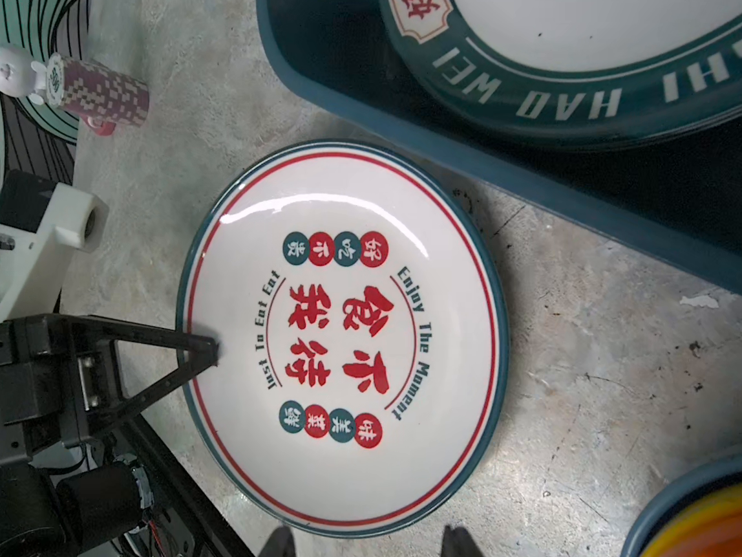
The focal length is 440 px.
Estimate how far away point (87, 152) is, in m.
0.48
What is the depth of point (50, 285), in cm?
25.4
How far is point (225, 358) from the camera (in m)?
0.28
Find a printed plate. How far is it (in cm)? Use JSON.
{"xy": [342, 336], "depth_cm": 25.3}
